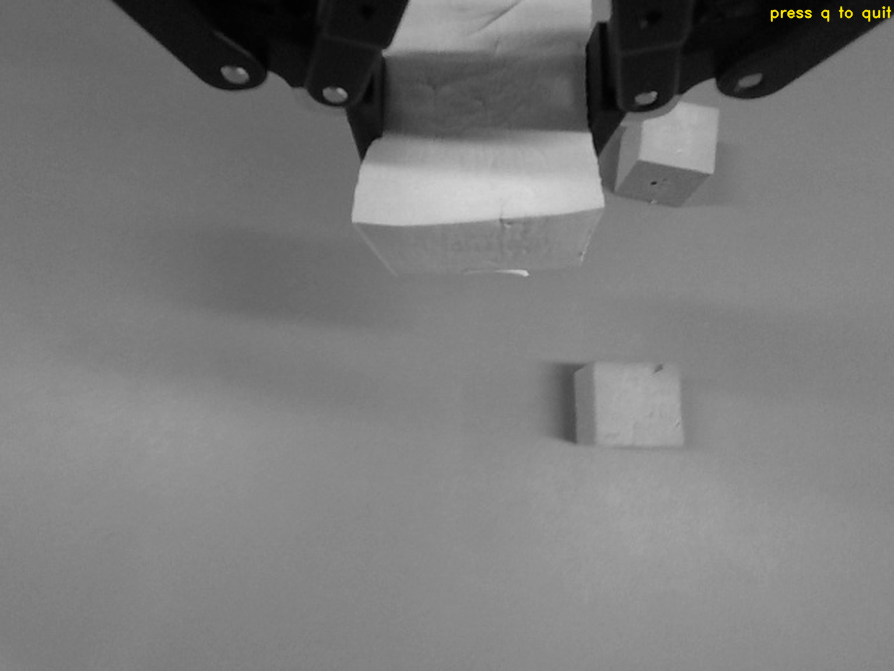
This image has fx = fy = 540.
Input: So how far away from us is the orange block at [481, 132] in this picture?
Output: 13.4 centimeters
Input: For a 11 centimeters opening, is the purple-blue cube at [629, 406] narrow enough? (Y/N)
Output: Y
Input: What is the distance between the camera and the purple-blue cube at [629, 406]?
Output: 37.9 centimeters
